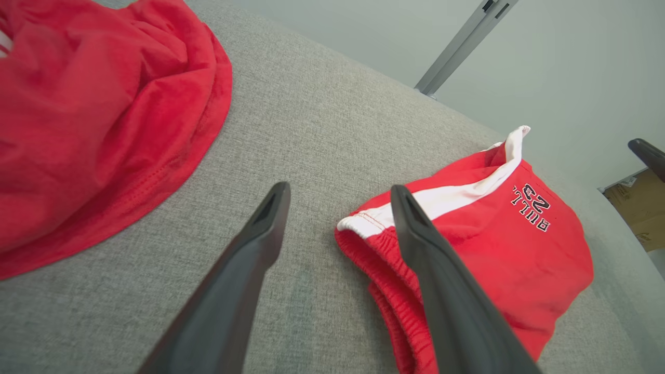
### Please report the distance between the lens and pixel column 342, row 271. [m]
0.153 meters.

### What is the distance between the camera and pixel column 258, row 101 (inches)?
7.8 inches.

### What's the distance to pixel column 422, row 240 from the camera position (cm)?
8.1 centimeters.

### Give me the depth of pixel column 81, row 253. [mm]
107 millimeters.

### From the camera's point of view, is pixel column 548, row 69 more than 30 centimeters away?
Yes.

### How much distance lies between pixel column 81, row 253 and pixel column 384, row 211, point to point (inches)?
5.9 inches.

